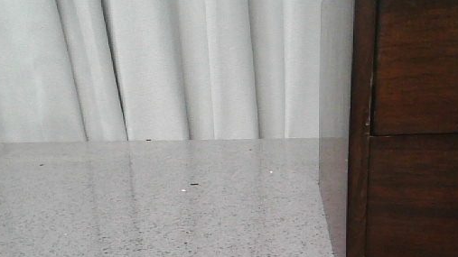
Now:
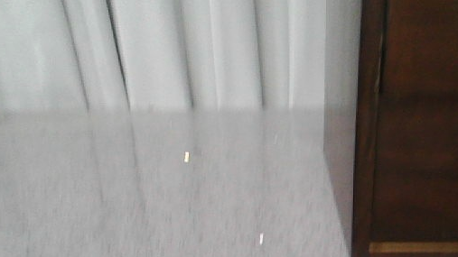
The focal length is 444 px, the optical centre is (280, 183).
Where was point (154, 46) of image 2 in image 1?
[154, 81]
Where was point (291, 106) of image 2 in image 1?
[286, 141]
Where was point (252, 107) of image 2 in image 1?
[249, 140]
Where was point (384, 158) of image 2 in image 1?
[376, 198]
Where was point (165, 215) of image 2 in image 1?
[161, 251]
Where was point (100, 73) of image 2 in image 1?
[100, 107]
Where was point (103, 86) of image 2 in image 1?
[102, 119]
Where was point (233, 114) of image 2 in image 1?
[230, 146]
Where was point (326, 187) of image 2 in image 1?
[321, 222]
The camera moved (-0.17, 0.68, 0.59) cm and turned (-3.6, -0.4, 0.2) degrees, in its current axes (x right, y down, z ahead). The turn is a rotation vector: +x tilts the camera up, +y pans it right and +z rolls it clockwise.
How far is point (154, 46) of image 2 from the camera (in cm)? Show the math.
Same point in image 1: (154, 81)
Lens distortion: small
With the camera's turn undone = (154, 81) rotated by (3.6, 0.4, -0.2) degrees = (155, 52)
Parallax in y = 52 - 46 = 6 px, too small to triangulate
Depth by eye ≈ 76.0 cm
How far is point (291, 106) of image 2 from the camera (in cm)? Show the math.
Same point in image 1: (286, 141)
Lens distortion: small
With the camera's turn undone = (286, 141) rotated by (3.6, 0.4, -0.2) degrees = (289, 113)
Parallax in y = 113 - 106 = 7 px, too small to triangulate
Depth by eye ≈ 79.0 cm
